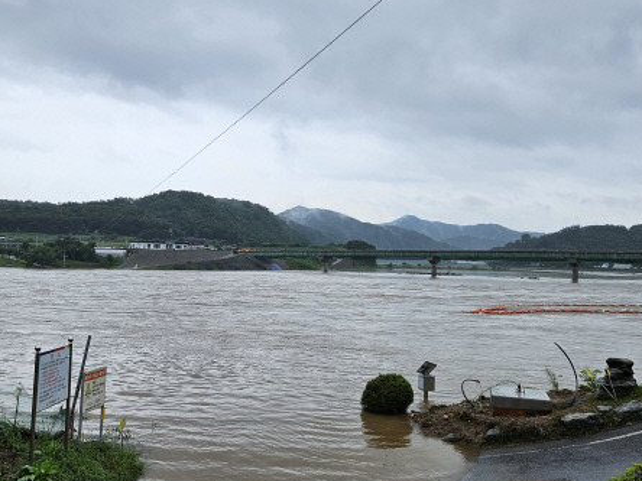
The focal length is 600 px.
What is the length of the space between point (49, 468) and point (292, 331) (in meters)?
27.8

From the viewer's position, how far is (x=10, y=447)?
962cm

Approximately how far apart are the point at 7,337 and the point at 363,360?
1804 cm

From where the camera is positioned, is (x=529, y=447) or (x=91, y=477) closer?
(x=91, y=477)

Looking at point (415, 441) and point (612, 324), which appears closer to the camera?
point (415, 441)

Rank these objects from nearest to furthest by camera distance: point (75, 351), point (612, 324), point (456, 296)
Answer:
point (75, 351) < point (612, 324) < point (456, 296)

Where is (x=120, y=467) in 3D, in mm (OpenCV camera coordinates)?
(-3482, 3959, 10057)

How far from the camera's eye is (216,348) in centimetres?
2817

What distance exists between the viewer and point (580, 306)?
2445 inches

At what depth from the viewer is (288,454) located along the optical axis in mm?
12514

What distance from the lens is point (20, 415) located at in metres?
13.4

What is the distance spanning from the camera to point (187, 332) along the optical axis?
3421 centimetres

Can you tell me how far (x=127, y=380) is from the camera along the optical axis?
63.5 feet

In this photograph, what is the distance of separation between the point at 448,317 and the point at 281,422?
34979 mm

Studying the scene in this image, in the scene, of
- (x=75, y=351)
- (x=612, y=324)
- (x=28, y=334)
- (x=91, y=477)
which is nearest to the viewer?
(x=91, y=477)

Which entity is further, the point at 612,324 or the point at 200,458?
the point at 612,324

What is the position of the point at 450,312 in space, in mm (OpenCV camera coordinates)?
(10997, 6259, 52485)

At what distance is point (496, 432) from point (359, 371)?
10.0m

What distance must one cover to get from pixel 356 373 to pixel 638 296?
225 feet

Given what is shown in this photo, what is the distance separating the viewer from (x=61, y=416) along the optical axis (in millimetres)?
12654

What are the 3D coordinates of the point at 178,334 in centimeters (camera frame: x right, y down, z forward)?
(-812, 538, 3334)

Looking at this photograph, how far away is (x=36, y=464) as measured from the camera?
28.7 ft

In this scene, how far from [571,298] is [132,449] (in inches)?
2872
